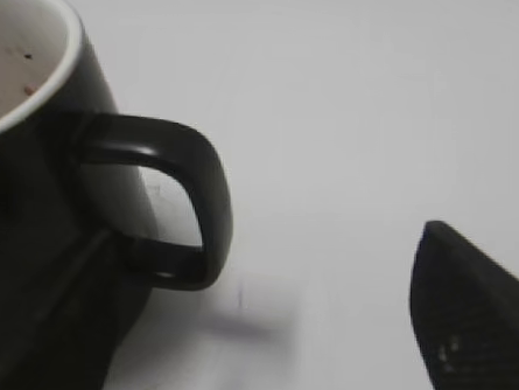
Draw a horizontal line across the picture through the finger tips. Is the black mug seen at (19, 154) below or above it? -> above
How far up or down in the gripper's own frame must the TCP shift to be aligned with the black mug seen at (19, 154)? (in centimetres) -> up: 2.5 centimetres
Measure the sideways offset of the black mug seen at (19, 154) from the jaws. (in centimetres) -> left: 5.0 centimetres
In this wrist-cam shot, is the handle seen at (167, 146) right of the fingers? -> nope
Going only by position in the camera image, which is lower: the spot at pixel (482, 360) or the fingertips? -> the spot at pixel (482, 360)
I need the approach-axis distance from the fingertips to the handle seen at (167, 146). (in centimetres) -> approx. 1.9 centimetres
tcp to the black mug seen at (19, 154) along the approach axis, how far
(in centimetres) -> approx. 0.8 centimetres
